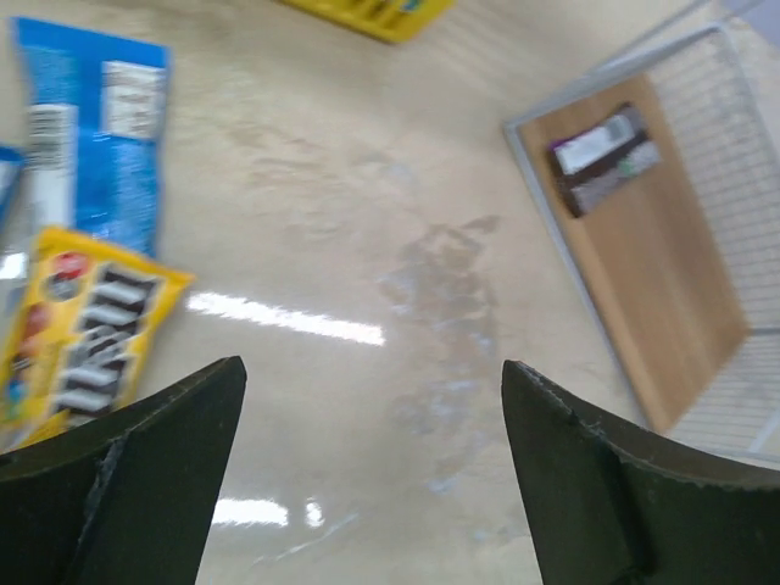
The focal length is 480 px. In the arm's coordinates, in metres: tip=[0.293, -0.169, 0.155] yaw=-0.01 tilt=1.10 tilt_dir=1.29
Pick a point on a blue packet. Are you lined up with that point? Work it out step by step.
Blue packet: pixel (104, 134)
Where the gripper would land if it went straight down: (265, 380)
Offset right in the picture ~ -0.090 m
Offset up in the picture ~ 0.116 m
Picture right, in the arm's axes = (cos(yaw), sin(yaw)) = (cos(-0.01), sin(-0.01)) = (1.000, -0.010)
Picture up, in the arm's axes = (-sin(yaw), cos(yaw)) = (0.010, 1.000)
Move = offset right * picture right + offset up * picture up = -0.090 * (1.000, -0.010) + 0.116 * (0.010, 1.000) = (-0.089, 0.117) m
New position = tip + move = (0.293, -0.169) + (-0.089, 0.117) = (0.204, -0.052) m
Length of the move = sqrt((-0.089)**2 + 0.117**2) = 0.147 m
Lined up (within 0.02 m)? 0.147 >= 0.02, so no
